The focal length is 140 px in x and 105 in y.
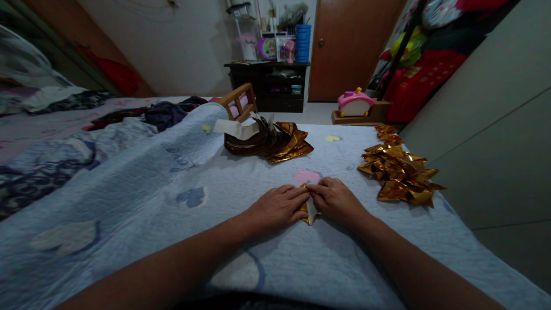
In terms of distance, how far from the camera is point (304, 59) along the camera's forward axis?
1.410m

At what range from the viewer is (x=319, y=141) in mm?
484

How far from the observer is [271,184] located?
1.166 ft

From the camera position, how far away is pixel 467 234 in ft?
0.743

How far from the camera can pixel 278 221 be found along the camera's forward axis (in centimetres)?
24.3

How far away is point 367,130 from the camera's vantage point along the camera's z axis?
20.39 inches

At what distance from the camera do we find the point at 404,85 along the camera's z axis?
2.576 ft

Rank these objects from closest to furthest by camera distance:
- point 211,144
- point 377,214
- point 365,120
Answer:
point 377,214 < point 211,144 < point 365,120

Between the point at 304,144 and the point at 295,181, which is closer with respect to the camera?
the point at 295,181

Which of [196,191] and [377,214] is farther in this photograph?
[196,191]

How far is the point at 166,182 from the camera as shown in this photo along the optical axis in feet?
1.364

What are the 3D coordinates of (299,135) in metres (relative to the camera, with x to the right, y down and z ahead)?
(0.083, -0.090, 0.460)

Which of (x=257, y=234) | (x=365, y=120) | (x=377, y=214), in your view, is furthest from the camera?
(x=365, y=120)

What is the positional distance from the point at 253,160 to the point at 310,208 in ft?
0.794

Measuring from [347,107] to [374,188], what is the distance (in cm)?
90.5

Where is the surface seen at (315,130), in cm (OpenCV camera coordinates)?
(16.7, -13.3, 54.7)

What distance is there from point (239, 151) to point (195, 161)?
18.3cm

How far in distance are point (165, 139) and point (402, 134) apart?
133.3 cm

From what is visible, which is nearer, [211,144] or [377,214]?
[377,214]

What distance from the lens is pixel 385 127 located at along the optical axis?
50.8cm

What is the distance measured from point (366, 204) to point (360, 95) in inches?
39.96

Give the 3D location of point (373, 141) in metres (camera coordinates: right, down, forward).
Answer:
(0.357, -0.067, 0.469)

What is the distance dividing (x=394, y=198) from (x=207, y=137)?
0.638 metres
